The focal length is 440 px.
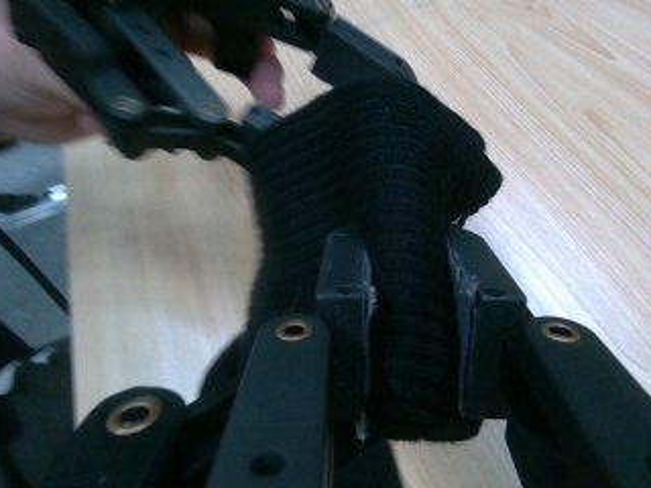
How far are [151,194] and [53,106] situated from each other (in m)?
0.127

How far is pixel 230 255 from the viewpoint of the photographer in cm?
26.6

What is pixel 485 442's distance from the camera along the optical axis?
18.5 cm

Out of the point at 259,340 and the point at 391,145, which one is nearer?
the point at 259,340

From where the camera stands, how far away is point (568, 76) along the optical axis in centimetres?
30.4

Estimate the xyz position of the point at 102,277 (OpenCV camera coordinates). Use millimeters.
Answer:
(-132, 20, 273)

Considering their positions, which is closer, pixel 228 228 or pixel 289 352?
pixel 289 352

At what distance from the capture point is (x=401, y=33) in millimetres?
367

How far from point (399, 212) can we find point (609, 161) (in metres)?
0.232

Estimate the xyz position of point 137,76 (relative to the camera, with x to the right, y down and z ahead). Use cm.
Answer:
(-5.4, -4.8, 13.1)

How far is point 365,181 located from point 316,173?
0.63 inches

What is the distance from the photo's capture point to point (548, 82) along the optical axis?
30.4 cm

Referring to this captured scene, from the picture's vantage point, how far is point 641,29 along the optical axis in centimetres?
32.0

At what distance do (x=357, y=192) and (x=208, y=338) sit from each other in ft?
0.547

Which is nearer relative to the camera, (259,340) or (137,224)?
(259,340)

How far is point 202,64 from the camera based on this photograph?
0.391 metres

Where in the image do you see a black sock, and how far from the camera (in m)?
(375, 204), 0.094 m

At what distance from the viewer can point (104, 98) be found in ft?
0.416
